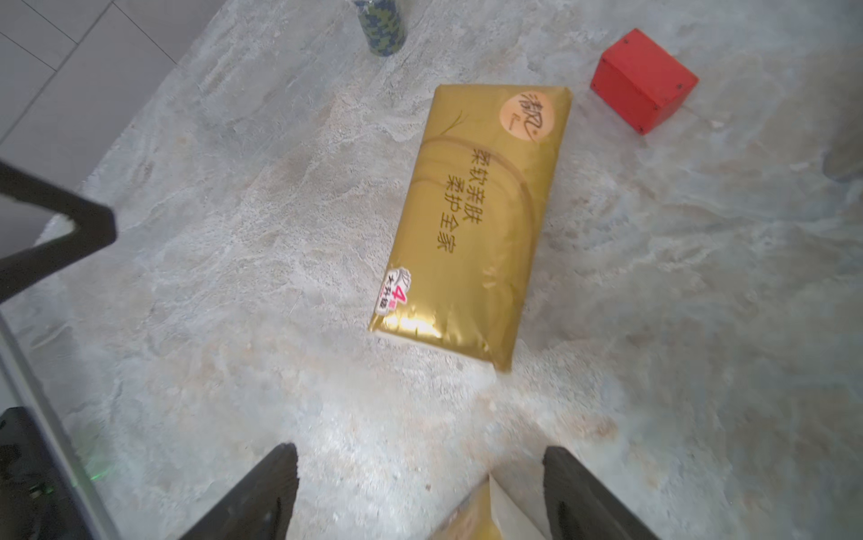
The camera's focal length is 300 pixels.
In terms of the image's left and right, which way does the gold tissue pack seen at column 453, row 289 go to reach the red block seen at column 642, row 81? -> right
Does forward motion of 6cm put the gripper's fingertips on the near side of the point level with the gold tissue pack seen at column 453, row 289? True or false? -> true
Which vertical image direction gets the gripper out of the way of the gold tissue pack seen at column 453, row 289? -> down
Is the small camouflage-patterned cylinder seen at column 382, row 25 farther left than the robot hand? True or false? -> true
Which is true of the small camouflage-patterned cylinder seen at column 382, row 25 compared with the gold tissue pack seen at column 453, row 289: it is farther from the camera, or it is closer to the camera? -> farther
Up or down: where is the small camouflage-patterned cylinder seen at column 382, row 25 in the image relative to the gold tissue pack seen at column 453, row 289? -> up
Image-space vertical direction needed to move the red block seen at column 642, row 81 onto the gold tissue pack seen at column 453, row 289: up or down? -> down
